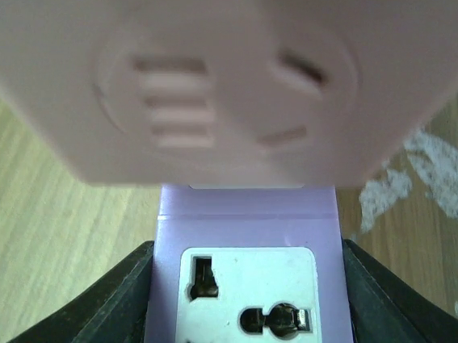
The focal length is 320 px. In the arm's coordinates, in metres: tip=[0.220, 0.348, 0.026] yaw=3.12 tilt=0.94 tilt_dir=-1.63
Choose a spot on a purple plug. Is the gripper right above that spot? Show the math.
Purple plug: pixel (249, 218)
Where the gripper would land: (247, 259)
Error right in the picture ≈ 0.000 m
Error up in the picture ≈ 0.008 m
Picture right, in the arm's axes = (cos(yaw), sin(yaw)) = (cos(3.12), sin(3.12)) = (-1.000, 0.022)
Picture up, in the arm's axes = (-sin(yaw), cos(yaw)) = (-0.022, -1.000)
Move = error right * picture right + error up * picture up = 0.000 * (-1.000, 0.022) + 0.008 * (-0.022, -1.000) = (0.000, -0.008) m
Target = tip + move = (0.220, 0.348) + (0.000, -0.008) = (0.220, 0.340) m
Length of the move = sqrt(0.000^2 + (-0.008)^2) = 0.008 m
Lined up (within 0.02 m)? 0.008 < 0.02, so yes
